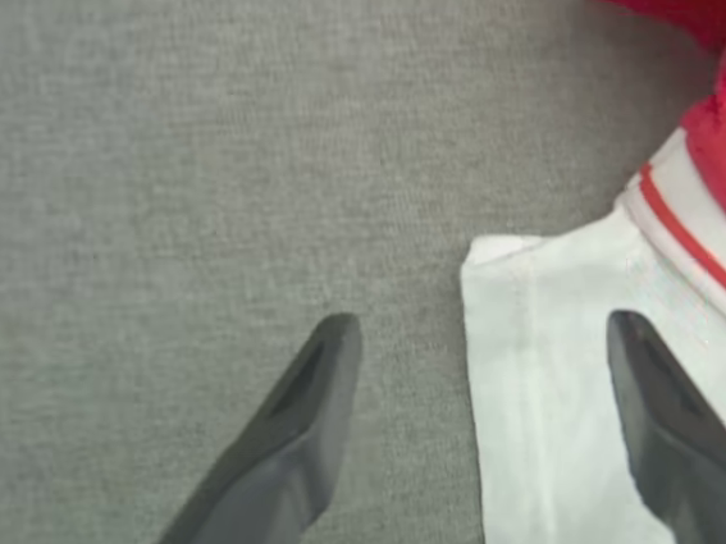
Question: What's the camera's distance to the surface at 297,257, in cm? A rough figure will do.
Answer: 15

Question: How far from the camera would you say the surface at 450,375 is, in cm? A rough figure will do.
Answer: 15

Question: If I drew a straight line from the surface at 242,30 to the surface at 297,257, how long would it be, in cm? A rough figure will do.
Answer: 6

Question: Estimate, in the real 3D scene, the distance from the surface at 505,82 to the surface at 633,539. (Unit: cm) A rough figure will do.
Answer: 12

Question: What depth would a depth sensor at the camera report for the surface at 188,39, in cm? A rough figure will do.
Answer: 15

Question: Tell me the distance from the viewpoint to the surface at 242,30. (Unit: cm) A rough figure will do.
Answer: 15

